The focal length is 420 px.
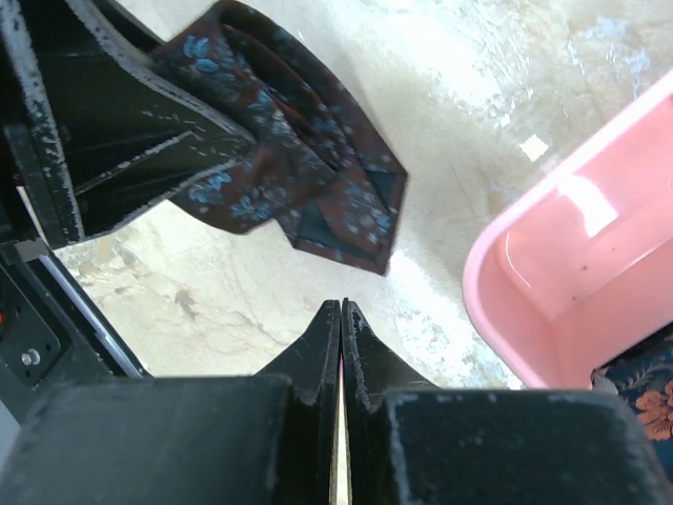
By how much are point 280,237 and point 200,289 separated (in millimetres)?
74

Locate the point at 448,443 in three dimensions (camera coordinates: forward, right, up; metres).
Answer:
(0.030, 0.008, -0.014)

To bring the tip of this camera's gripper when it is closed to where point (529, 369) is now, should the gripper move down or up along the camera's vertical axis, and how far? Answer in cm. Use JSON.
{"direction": "down", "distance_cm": 1.9}

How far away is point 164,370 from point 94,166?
219 mm

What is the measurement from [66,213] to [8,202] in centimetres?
1.5

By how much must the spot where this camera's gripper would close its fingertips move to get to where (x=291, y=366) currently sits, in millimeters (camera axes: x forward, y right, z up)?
(-63, -10, -4)

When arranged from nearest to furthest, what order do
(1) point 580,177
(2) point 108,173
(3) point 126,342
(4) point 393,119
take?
(2) point 108,173, (1) point 580,177, (4) point 393,119, (3) point 126,342

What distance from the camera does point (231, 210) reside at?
0.593 ft

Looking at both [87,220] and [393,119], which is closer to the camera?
[87,220]

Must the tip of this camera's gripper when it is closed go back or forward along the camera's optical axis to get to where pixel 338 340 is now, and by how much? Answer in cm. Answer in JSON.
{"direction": "back", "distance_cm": 4.6}

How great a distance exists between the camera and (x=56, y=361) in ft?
1.104

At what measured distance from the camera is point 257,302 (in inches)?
10.54

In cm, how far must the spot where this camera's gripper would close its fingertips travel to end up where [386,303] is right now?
9.3

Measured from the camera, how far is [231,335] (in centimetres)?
27.9

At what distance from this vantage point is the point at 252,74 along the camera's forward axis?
14.6cm

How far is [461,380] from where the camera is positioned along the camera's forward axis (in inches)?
9.13

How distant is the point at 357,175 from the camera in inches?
8.51

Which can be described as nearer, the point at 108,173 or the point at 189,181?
the point at 108,173

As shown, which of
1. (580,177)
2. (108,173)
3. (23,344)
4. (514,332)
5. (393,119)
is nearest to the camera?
(108,173)

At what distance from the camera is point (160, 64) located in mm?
125

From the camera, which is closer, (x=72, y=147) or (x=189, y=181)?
(x=72, y=147)

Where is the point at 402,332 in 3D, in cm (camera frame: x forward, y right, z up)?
(23.9, 3.3, -4.3)

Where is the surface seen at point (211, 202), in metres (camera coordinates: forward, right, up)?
(0.174, -0.056, 0.024)

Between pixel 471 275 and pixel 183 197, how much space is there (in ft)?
0.386

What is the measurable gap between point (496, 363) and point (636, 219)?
0.098 m

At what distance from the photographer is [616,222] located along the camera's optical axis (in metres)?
0.190
